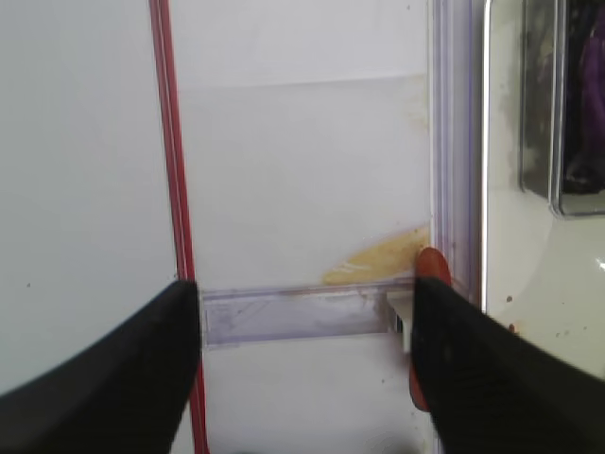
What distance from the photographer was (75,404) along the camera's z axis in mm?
65

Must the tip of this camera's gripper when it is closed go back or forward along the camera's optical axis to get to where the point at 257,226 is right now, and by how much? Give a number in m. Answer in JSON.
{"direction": "forward", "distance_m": 0.174}

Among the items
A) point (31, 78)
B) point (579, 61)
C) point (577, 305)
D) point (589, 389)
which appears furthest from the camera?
point (577, 305)

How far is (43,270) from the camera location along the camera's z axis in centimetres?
29.7

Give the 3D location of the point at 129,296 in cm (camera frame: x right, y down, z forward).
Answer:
(-11.3, 5.9, 30.1)

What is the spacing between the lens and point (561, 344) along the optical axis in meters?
0.311

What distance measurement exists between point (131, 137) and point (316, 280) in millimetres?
146

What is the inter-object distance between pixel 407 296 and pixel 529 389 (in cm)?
24.1

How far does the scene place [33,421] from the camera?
59 mm

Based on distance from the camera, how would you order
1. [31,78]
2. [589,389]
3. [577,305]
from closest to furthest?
[589,389]
[31,78]
[577,305]

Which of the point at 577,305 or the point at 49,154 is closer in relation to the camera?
the point at 49,154

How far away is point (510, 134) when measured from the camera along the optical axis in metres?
0.287

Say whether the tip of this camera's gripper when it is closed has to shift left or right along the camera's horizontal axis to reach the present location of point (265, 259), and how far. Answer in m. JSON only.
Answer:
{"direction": "left", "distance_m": 0.026}

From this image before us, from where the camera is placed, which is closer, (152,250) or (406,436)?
(152,250)

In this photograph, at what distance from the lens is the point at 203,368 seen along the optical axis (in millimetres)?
311

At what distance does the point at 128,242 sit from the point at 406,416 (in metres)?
0.219

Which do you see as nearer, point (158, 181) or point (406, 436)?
point (158, 181)

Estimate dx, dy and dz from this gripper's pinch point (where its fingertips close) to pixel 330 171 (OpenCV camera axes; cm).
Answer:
(1.6, -4.9, 16.9)

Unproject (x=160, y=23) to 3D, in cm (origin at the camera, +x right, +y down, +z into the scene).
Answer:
(-8.4, -10.7, 27.4)

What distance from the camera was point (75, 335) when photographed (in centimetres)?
30.5

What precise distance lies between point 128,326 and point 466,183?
0.246 m

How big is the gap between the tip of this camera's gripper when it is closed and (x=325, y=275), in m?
0.182

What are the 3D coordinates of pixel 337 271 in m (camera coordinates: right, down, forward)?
(0.022, 0.043, 0.301)

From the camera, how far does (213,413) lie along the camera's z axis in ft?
1.038

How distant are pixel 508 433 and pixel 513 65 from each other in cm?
26.0

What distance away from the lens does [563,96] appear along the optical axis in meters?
0.250

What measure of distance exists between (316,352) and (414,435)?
0.092 meters
